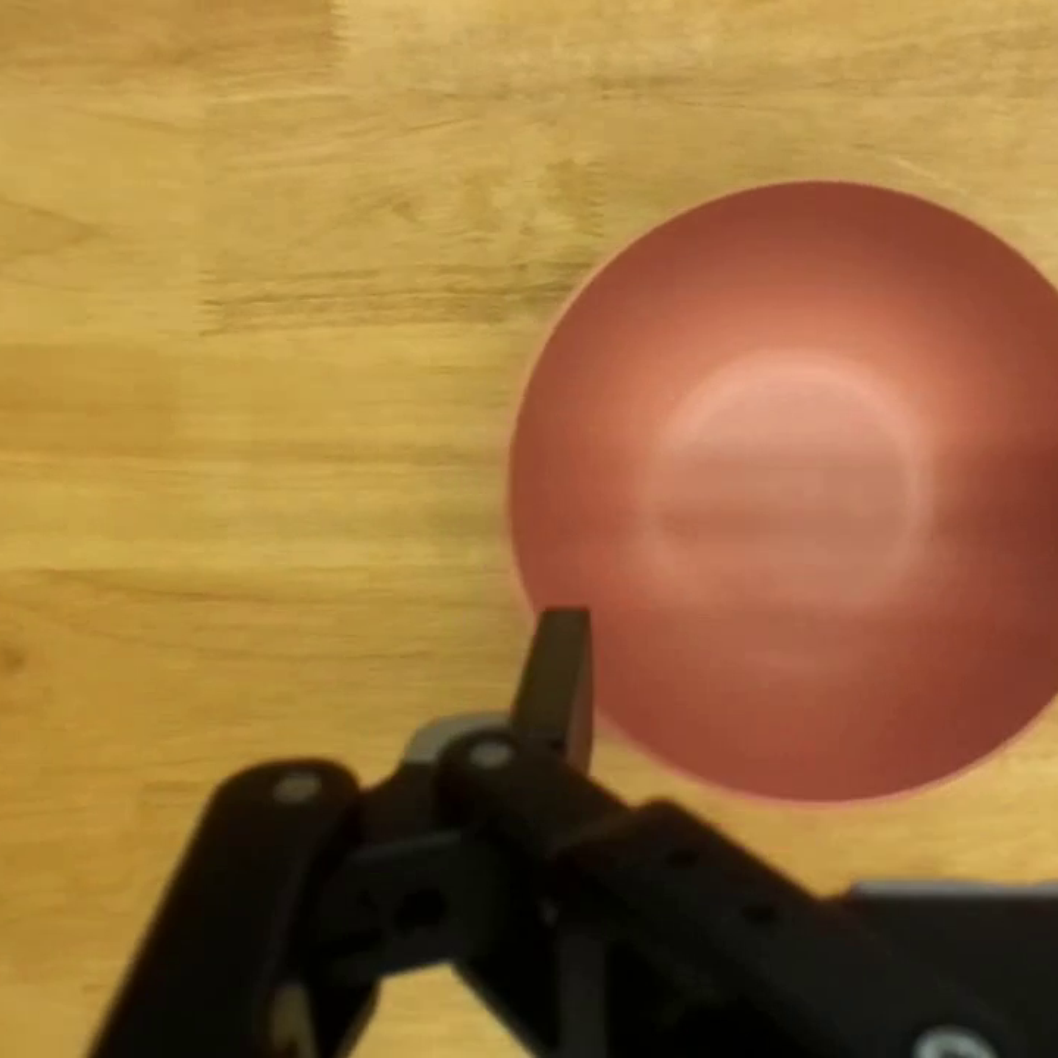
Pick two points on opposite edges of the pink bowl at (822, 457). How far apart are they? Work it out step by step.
Real span: about 18.2 cm
Edges: (660, 227), (986, 755)
Span in the image = sqrt((986 - 660)^2 + (755 - 227)^2) = 621 px
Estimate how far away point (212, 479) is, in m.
0.372
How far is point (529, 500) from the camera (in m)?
0.316
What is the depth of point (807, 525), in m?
0.367
